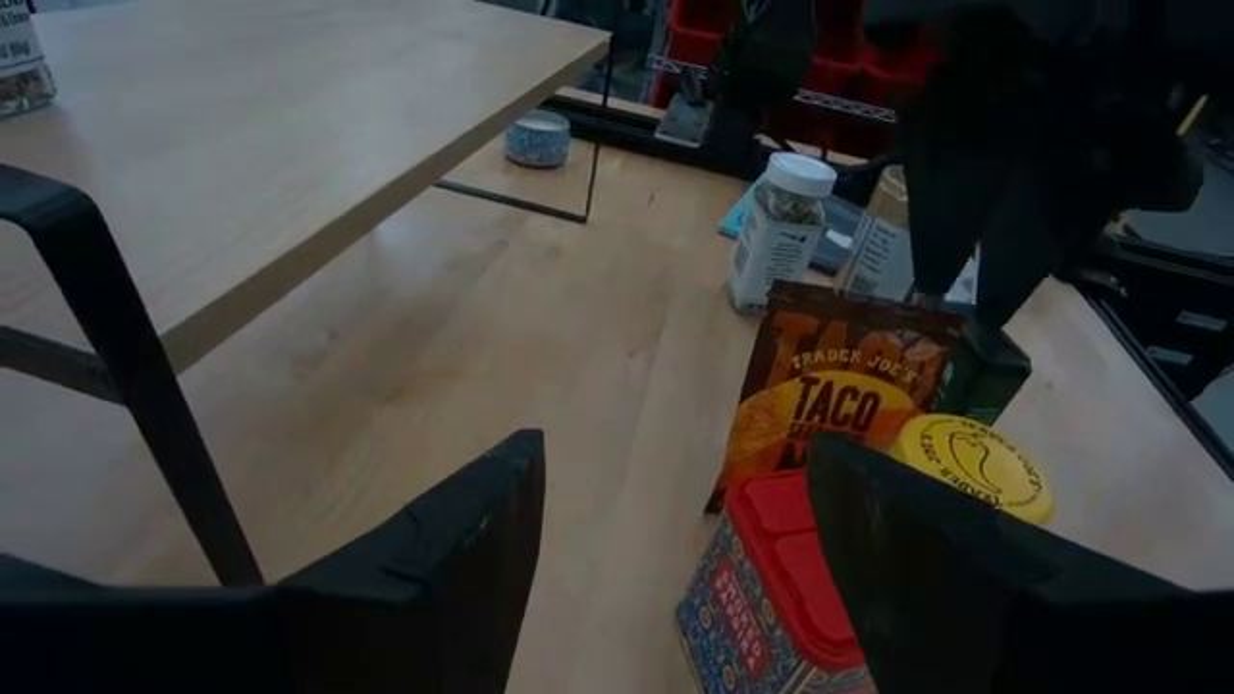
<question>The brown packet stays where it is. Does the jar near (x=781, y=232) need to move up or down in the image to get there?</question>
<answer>Down.</answer>
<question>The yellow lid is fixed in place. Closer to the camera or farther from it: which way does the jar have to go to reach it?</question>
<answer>Closer.</answer>
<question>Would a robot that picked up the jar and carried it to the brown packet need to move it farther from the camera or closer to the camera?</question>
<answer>Closer.</answer>
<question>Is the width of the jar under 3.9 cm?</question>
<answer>No.</answer>
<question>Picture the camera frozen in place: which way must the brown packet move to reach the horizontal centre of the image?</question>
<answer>Left.</answer>
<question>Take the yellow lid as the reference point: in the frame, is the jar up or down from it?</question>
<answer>Up.</answer>
